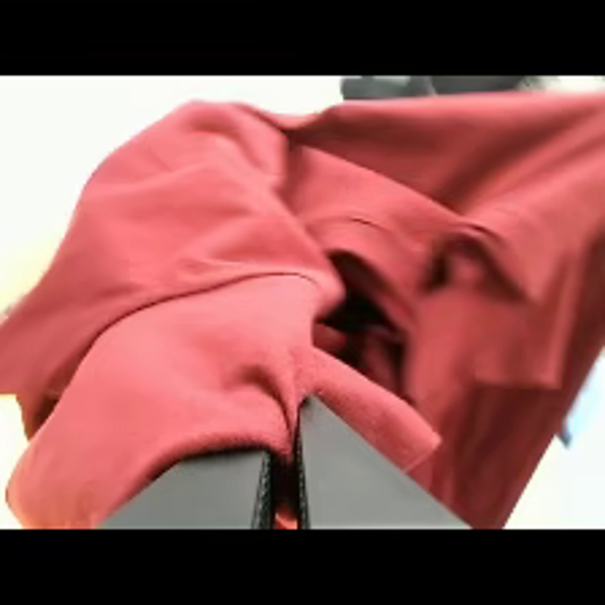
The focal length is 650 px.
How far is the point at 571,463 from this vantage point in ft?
3.07

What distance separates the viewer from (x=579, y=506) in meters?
0.89

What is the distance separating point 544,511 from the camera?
86.3 cm
